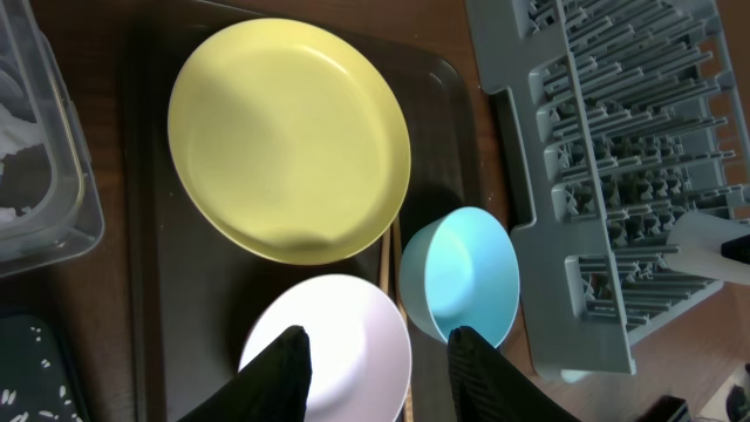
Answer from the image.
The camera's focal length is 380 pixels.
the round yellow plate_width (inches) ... 7.3
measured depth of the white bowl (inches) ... 11.9
